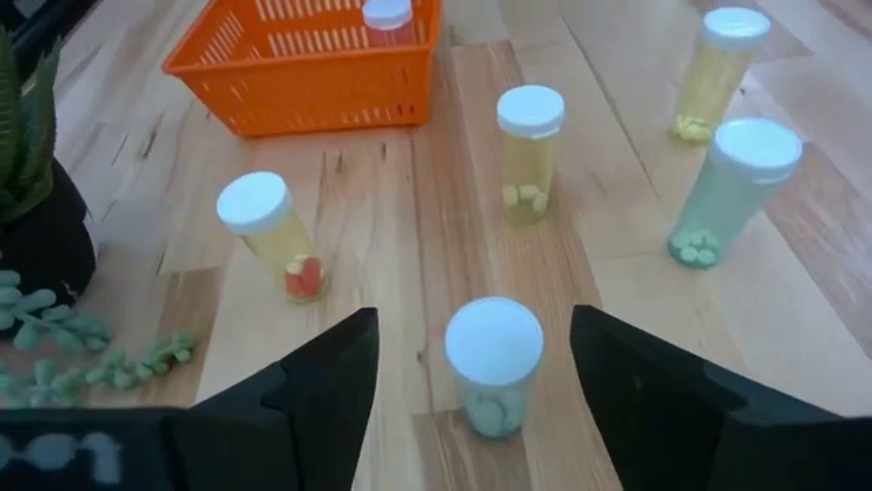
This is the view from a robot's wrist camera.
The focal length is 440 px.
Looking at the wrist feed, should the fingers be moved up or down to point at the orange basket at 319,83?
up
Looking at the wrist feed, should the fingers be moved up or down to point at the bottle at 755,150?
up
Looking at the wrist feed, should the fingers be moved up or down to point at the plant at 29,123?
up
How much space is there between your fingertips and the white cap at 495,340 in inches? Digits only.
0.4
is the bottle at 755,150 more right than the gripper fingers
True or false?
true
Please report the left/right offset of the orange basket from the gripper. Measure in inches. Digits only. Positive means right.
-3.0
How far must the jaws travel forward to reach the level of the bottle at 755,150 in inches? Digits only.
2.1
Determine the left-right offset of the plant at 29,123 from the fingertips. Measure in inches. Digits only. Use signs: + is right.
-6.7
